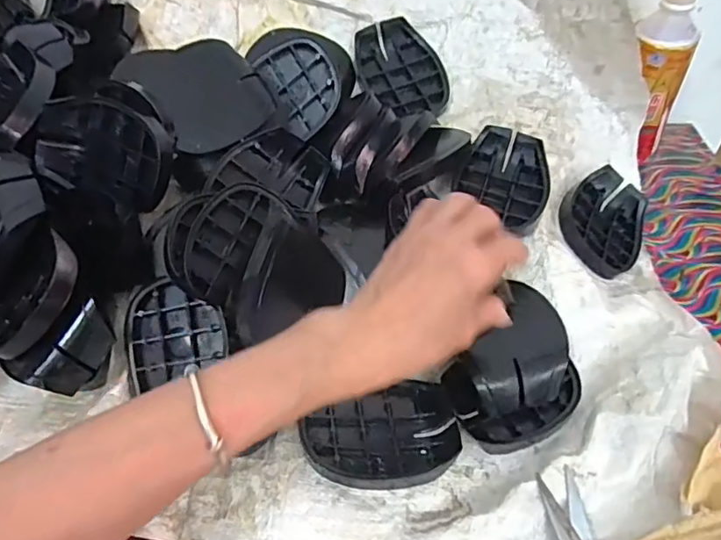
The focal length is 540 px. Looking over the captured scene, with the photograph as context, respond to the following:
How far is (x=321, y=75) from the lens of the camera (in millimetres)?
544

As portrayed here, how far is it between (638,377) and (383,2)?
470 mm

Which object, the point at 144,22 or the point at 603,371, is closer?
the point at 603,371

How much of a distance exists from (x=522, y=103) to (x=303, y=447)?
43.7 centimetres

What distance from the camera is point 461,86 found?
62.7 cm

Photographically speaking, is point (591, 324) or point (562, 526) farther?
point (591, 324)

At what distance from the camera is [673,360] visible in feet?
1.405

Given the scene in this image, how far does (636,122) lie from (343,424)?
44.9 cm

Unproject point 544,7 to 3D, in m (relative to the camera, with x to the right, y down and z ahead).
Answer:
(0.197, -0.282, 0.611)

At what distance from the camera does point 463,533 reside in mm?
359

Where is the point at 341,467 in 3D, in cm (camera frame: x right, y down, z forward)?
(-1.5, 14.9, 40.0)

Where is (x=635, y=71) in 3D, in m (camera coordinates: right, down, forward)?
(0.270, -0.194, 0.557)

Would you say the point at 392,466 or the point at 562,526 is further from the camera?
the point at 392,466

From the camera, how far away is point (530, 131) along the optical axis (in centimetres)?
59.0

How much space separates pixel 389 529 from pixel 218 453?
173 millimetres

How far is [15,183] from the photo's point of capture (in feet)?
1.330

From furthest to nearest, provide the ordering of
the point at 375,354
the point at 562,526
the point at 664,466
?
the point at 664,466, the point at 562,526, the point at 375,354

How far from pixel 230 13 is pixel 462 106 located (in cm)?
27.4

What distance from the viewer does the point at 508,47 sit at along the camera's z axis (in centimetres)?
63.1

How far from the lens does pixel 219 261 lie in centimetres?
41.5

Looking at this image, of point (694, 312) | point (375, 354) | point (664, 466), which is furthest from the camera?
point (694, 312)

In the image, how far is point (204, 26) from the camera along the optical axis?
23.57 inches

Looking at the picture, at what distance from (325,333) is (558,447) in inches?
8.81
